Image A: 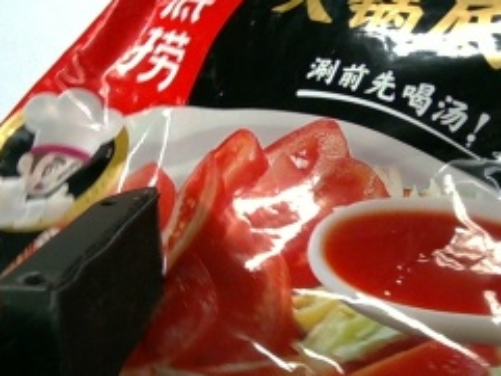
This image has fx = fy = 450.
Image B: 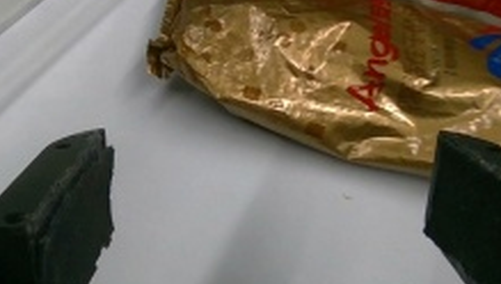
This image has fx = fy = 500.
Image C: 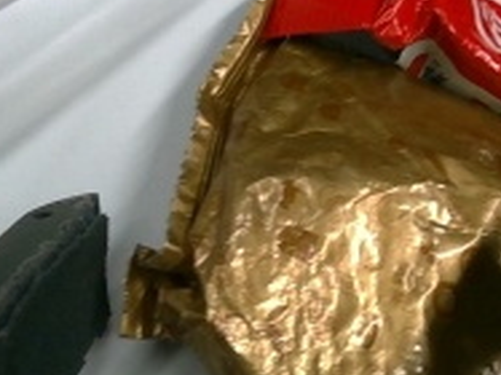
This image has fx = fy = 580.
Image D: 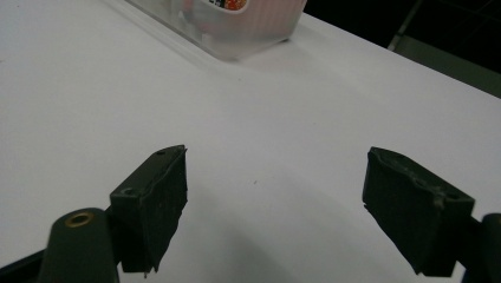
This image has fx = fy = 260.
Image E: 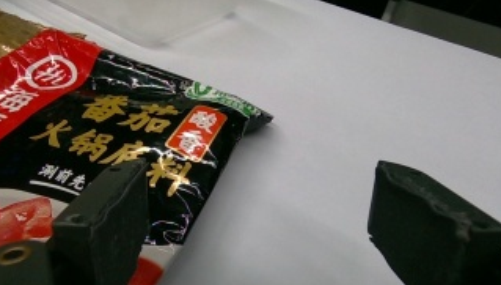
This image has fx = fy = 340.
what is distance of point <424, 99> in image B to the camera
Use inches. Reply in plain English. Along the camera's viewing axis, point <424, 99> in image B is 7.2 inches out.
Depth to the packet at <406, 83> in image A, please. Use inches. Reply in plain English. From where the picture was taken, the packet at <406, 83> in image A is about 3.6 inches away.
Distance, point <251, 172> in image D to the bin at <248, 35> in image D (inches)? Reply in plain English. A straight line from point <251, 172> in image D to the bin at <248, 35> in image D would be 6.0 inches long.
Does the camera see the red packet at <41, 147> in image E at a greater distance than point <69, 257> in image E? yes
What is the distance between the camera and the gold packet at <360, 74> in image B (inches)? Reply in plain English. From where the picture was taken, the gold packet at <360, 74> in image B is about 7.1 inches away.
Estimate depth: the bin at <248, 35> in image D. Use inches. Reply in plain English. The depth of the bin at <248, 35> in image D is 10.1 inches.
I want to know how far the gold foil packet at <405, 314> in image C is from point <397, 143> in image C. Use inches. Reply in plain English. The direct distance between the gold foil packet at <405, 314> in image C and point <397, 143> in image C works out to 1.3 inches.
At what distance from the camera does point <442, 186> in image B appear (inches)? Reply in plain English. Looking through the camera, point <442, 186> in image B is about 3.8 inches away.
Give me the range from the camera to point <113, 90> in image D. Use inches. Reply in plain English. The estimated depth of point <113, 90> in image D from the camera is 8.1 inches.
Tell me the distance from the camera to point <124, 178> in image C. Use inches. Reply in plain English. The camera's distance to point <124, 178> in image C comes out to 4.6 inches.
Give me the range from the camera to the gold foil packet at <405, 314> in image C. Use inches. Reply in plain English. The z-distance from the camera to the gold foil packet at <405, 314> in image C is 3.4 inches.
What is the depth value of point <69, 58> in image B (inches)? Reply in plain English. The photo places point <69, 58> in image B at a depth of 7.6 inches.
